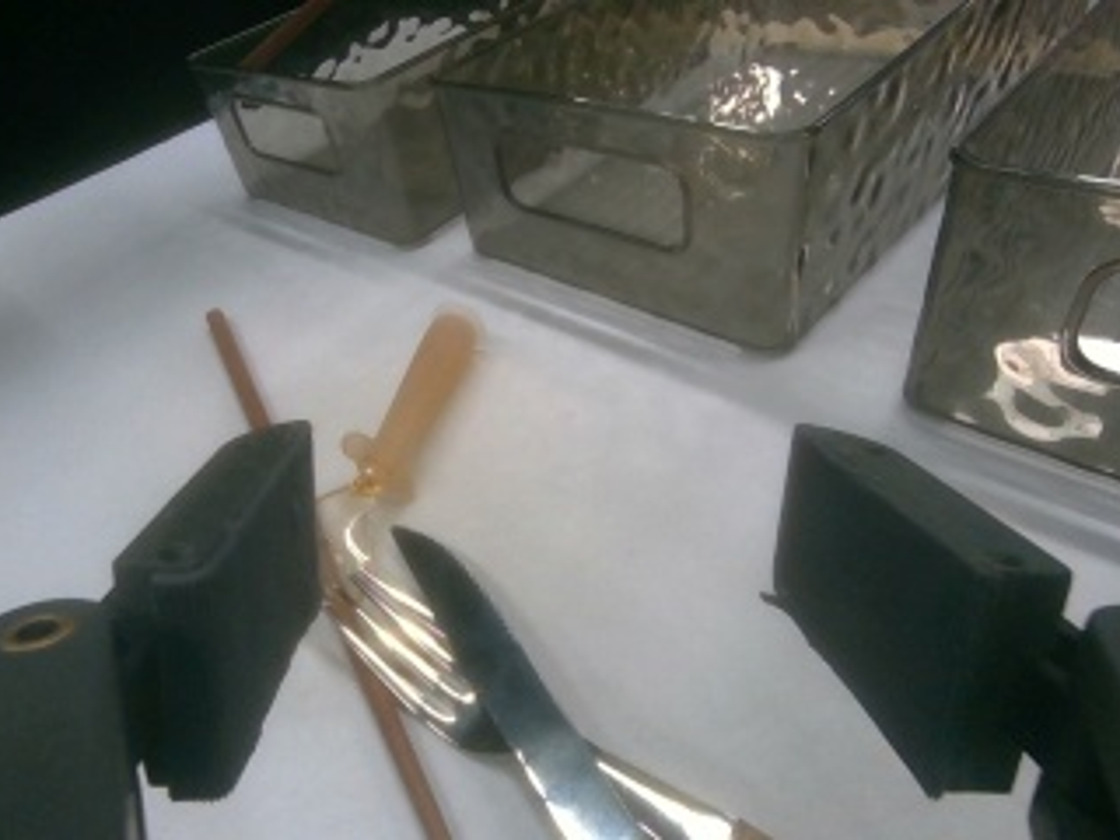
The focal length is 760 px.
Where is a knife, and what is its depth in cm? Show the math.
Position in the image: (554, 750)
Edge pixels: (484, 702), (534, 670)
Size in the image = sqrt((534 - 484)^2 + (702 - 670)^2) = 59 px
Actual size: about 1.4 cm
Depth = focal length * actual size / size in the image = 760 * 1.4 / 59 = 18.0 cm
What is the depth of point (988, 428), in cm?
20.4
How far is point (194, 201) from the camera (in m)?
0.445
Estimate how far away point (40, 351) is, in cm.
35.0
